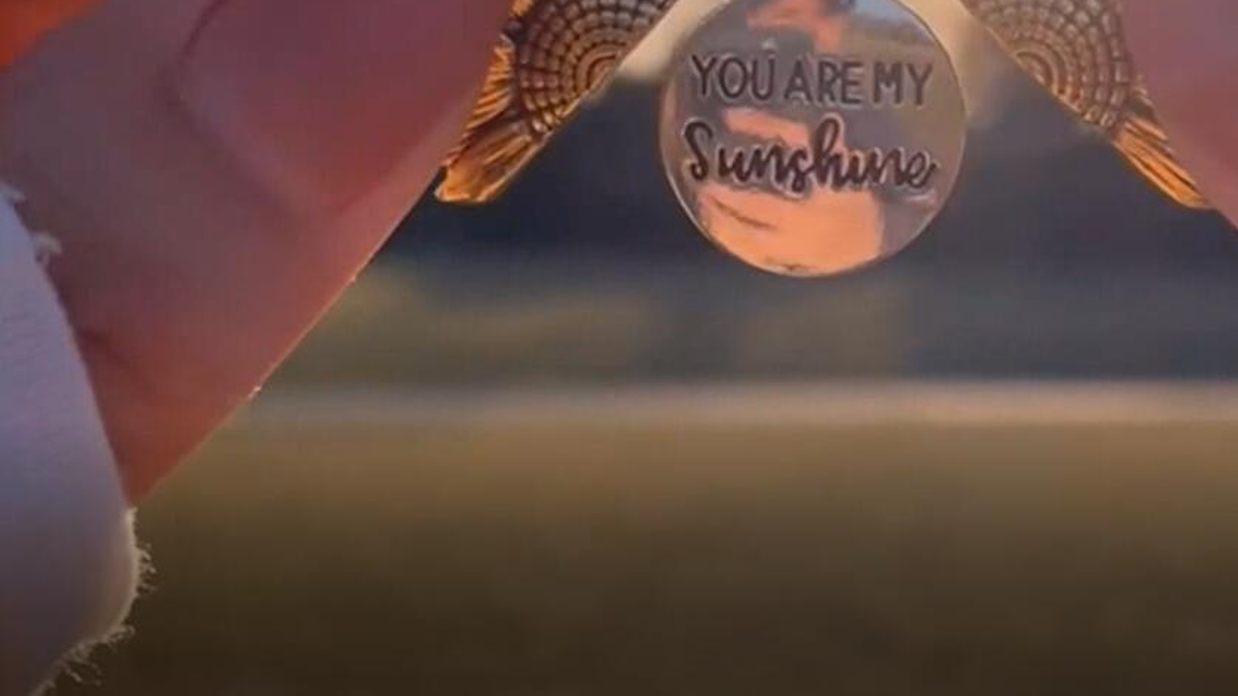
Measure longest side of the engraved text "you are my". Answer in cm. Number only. 1.2
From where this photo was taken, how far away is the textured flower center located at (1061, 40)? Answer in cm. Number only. 16.1
